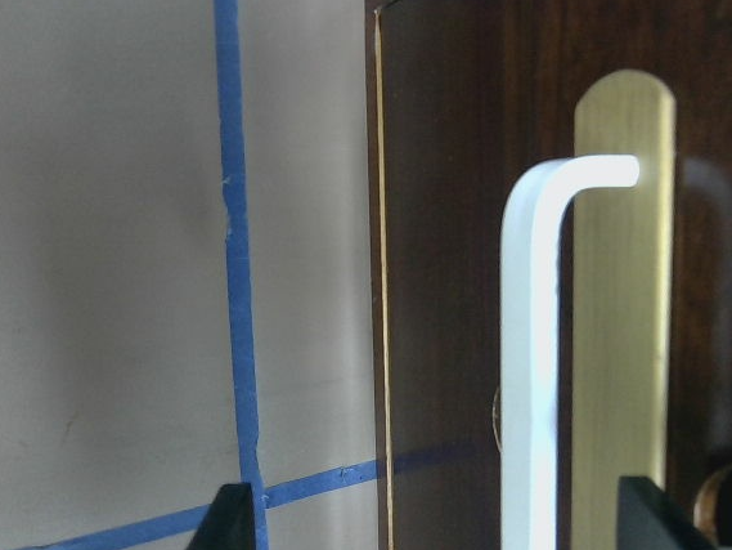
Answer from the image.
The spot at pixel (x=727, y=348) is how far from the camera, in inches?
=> I'd say 5.1 inches.
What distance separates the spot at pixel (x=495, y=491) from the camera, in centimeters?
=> Estimated at 21.2 centimeters.
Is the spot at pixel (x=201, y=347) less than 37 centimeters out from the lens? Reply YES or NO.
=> YES
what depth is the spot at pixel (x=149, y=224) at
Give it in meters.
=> It's roughly 0.248 meters from the lens.
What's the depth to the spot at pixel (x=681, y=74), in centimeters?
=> I'd say 13.2 centimeters.
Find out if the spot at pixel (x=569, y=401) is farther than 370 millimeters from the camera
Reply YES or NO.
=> NO
